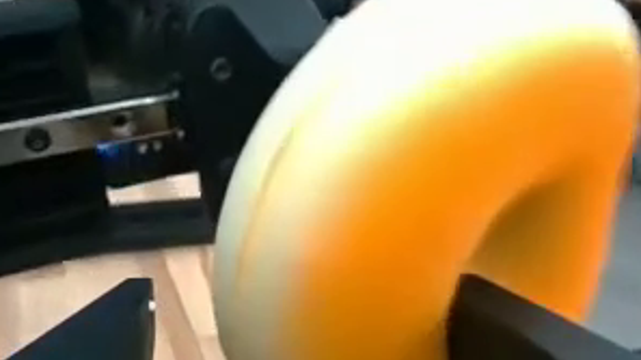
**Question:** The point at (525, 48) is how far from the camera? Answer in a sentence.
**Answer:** In camera coordinates, the point at (525, 48) has a depth of 90 mm.

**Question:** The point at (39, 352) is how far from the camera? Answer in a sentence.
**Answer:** In camera coordinates, the point at (39, 352) has a depth of 74 mm.

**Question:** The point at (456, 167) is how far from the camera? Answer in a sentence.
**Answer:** In camera coordinates, the point at (456, 167) has a depth of 88 mm.

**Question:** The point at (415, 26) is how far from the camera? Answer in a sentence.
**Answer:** In camera coordinates, the point at (415, 26) has a depth of 88 mm.

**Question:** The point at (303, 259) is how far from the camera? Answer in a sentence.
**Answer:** In camera coordinates, the point at (303, 259) has a depth of 84 mm.

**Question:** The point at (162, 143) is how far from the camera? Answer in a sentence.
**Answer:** In camera coordinates, the point at (162, 143) has a depth of 171 mm.

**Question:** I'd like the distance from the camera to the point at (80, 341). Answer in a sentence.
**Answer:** From where the picture was taken, the point at (80, 341) is about 77 mm away.

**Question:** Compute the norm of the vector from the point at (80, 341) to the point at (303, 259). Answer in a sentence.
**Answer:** The vector from the point at (80, 341) to the point at (303, 259) has a length of 28 mm.

